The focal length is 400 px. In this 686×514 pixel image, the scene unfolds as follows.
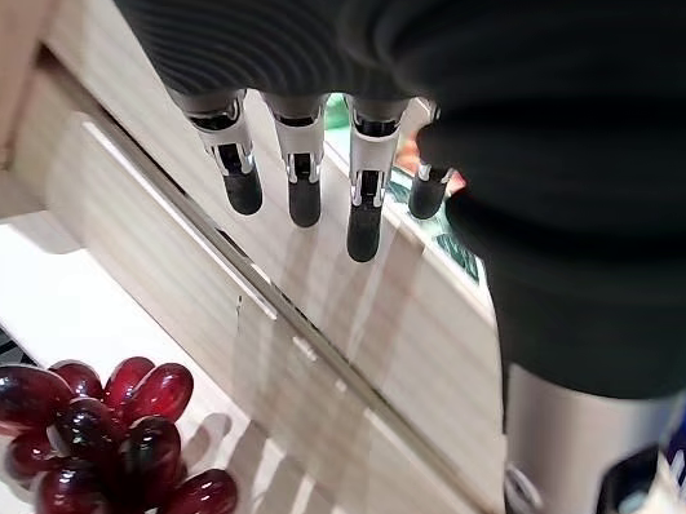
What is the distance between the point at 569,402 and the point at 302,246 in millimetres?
151

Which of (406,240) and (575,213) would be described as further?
(406,240)

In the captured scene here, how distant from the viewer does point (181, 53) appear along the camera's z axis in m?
0.077

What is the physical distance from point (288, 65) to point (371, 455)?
0.202 meters

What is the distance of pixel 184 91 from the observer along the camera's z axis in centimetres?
9.1

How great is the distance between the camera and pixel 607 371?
0.173 feet

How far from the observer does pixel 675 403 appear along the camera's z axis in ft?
0.174

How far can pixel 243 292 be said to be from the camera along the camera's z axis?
0.722ft

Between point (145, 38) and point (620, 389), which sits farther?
point (145, 38)

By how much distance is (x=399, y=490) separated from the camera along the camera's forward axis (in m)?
0.214

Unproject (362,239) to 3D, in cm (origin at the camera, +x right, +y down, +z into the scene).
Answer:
(0.8, -0.7, 17.5)

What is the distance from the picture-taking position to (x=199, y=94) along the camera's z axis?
93 mm

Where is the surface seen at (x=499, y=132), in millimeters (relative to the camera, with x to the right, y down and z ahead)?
(19, -15, 51)

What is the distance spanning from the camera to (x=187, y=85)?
8.7cm

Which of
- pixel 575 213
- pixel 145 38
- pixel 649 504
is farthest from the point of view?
pixel 649 504

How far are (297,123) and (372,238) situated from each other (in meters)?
0.055

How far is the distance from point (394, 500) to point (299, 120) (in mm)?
203
